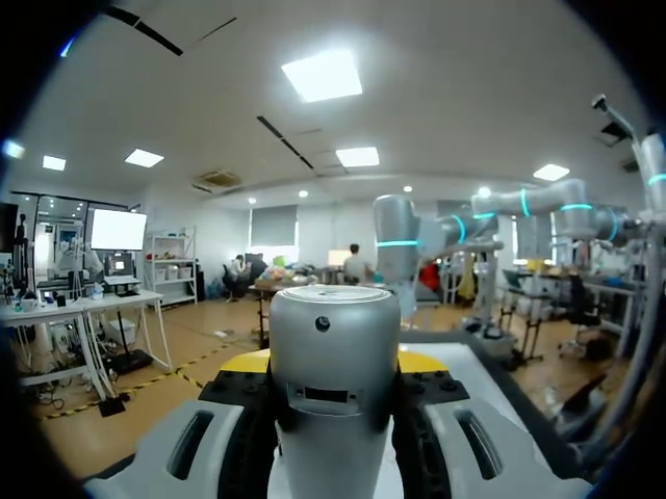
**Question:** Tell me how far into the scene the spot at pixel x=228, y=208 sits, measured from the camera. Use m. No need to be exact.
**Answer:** roughly 5.43 metres

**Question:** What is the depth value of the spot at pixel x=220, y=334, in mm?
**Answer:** roughly 2582 millimetres

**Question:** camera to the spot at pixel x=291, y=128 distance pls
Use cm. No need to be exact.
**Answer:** roughly 237 centimetres

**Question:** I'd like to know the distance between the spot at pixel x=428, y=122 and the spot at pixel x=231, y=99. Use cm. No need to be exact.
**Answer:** roughly 221 centimetres

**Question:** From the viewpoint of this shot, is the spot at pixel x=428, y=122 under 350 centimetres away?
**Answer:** yep

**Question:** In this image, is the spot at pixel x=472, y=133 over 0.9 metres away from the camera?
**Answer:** yep

